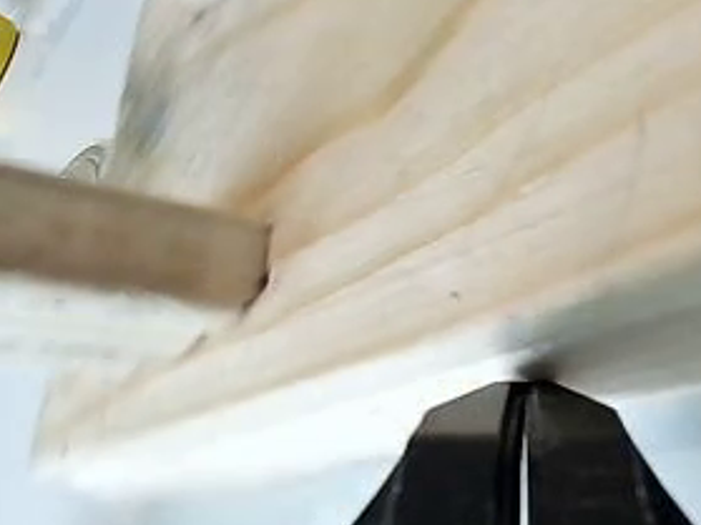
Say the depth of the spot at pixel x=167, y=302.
Roughly 12.9 centimetres.
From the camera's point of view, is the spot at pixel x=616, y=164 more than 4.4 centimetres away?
yes
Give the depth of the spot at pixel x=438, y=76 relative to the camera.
Looks like 11.4 centimetres.
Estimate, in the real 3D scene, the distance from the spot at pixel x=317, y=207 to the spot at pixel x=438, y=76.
Looks like 2.8 centimetres.
